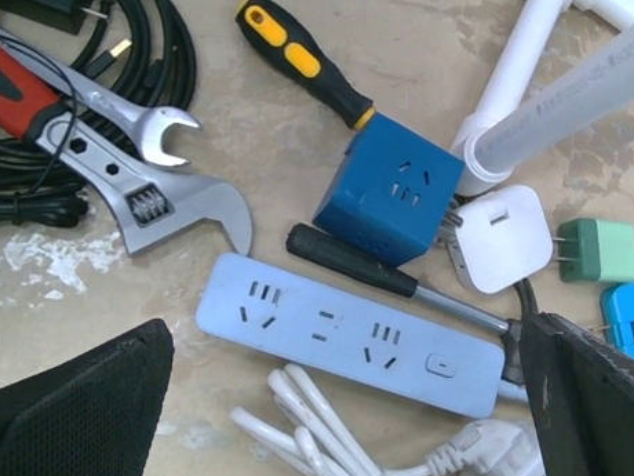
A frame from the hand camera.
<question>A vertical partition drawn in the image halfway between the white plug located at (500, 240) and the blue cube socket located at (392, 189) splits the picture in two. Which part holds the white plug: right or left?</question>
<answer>right</answer>
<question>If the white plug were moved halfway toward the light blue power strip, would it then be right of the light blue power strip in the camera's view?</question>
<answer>yes</answer>
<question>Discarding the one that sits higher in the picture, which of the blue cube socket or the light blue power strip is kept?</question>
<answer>the light blue power strip</answer>
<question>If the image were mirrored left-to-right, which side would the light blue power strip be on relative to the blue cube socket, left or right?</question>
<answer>right</answer>
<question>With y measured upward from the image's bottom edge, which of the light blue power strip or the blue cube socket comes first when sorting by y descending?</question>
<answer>the blue cube socket</answer>
